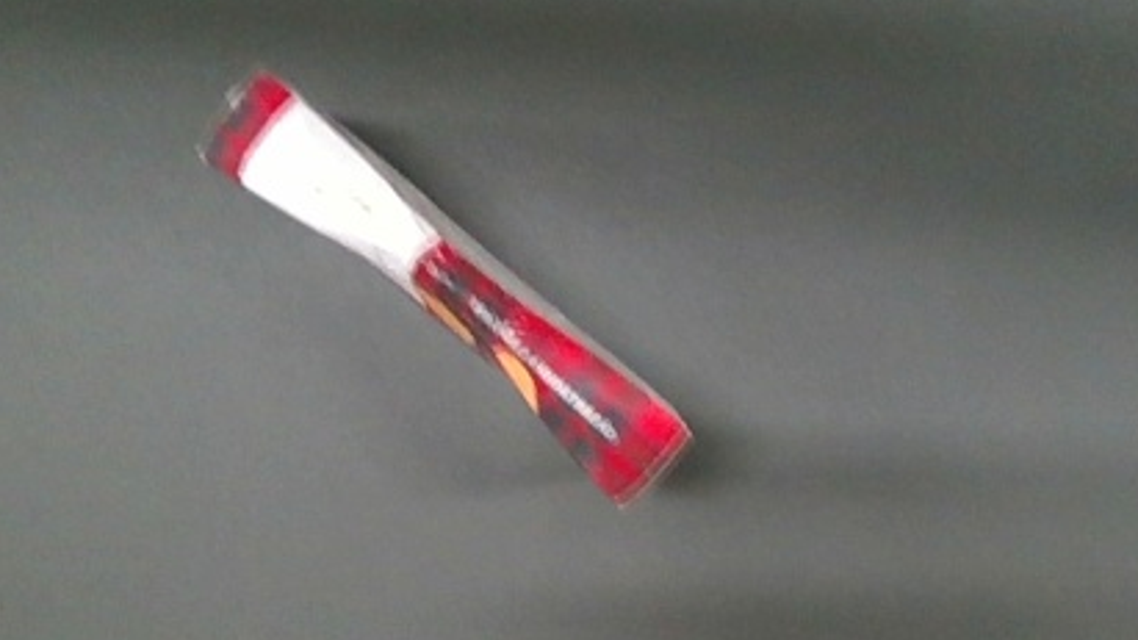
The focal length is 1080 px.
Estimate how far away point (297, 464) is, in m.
0.518
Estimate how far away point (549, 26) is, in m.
0.490
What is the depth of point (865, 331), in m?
0.509
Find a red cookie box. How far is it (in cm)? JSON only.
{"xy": [452, 289], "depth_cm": 40.2}
